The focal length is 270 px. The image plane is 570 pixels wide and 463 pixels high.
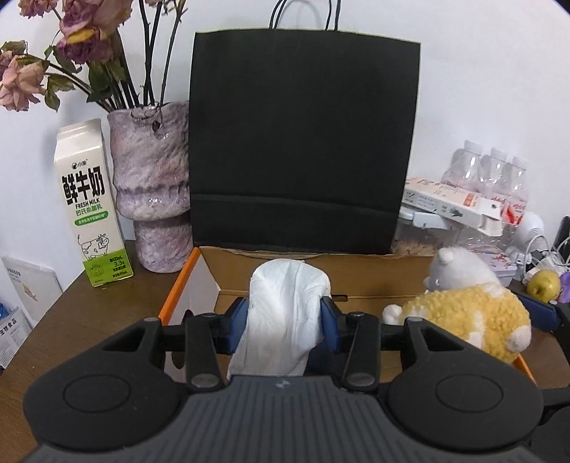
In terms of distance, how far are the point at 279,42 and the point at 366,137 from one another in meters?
0.142

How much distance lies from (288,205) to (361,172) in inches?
3.68

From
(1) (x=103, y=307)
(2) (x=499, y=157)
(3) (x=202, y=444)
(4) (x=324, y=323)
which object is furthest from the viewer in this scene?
(2) (x=499, y=157)

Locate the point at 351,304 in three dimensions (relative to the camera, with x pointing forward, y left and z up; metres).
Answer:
(0.339, -0.090, -0.089)

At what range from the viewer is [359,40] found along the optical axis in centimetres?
21.4

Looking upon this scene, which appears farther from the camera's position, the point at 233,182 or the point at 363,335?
the point at 233,182

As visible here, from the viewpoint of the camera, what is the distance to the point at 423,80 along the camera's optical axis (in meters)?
0.318

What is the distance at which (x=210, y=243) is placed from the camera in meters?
0.340

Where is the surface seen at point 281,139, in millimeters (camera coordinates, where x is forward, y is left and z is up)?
(278, 3, 108)

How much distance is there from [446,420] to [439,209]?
311mm

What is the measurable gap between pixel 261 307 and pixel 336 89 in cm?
23.0

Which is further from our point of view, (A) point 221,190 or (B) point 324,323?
(A) point 221,190

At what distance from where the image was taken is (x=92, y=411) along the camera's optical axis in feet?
0.124

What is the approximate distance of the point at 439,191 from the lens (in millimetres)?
316

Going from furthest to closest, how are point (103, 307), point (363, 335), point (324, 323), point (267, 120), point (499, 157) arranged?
point (499, 157)
point (103, 307)
point (267, 120)
point (324, 323)
point (363, 335)

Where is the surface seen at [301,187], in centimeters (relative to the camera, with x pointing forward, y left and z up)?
(30.1, -2.0, 5.7)

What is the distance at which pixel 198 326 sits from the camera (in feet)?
0.298

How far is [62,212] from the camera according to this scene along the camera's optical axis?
1.553 ft

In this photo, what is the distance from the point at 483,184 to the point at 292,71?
0.362 m

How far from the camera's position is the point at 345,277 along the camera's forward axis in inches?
13.09

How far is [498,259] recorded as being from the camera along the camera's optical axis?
1.083ft

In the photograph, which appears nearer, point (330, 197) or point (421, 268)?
point (330, 197)

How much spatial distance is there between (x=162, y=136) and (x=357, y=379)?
31.6 centimetres
